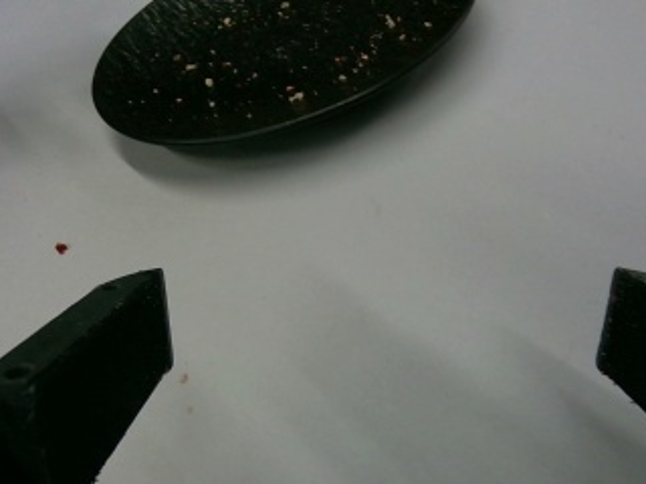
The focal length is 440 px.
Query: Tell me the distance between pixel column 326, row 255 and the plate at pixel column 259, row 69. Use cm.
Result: 12.4 cm
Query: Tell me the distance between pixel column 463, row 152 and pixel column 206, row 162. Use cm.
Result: 11.7 cm
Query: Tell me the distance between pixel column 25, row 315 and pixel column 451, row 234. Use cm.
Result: 17.0 cm
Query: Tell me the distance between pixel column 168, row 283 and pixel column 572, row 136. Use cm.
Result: 16.3 cm
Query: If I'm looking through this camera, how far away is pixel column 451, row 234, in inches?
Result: 5.9 in
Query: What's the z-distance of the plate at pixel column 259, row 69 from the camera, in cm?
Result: 23.0 cm
